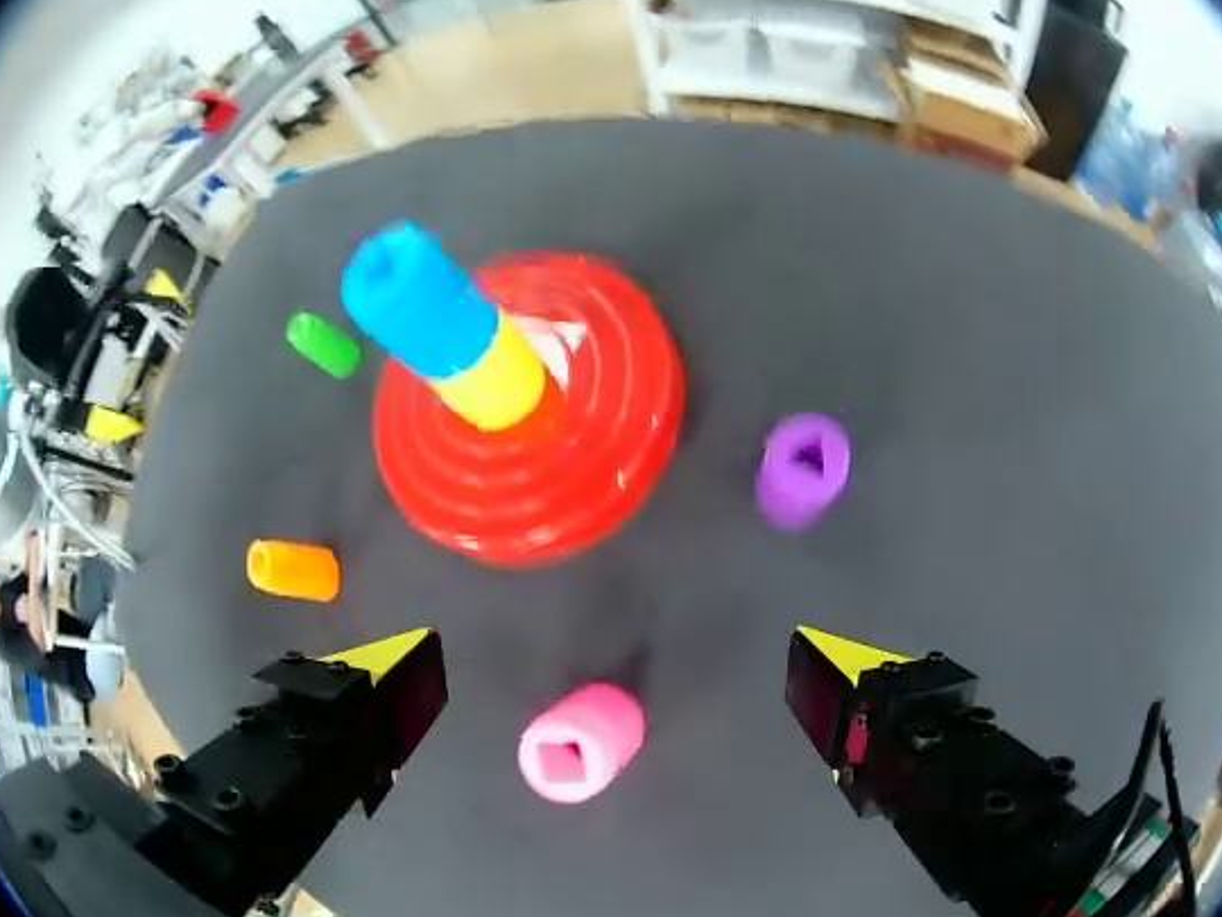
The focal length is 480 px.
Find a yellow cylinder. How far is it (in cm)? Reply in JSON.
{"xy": [501, 388], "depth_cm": 19.9}
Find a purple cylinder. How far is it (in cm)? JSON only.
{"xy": [802, 478], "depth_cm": 15.8}
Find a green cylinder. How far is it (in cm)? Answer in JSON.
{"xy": [313, 336], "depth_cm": 25.1}
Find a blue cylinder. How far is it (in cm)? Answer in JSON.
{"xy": [410, 297], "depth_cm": 14.1}
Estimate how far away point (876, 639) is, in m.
0.183
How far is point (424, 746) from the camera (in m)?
0.213
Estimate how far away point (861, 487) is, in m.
0.201
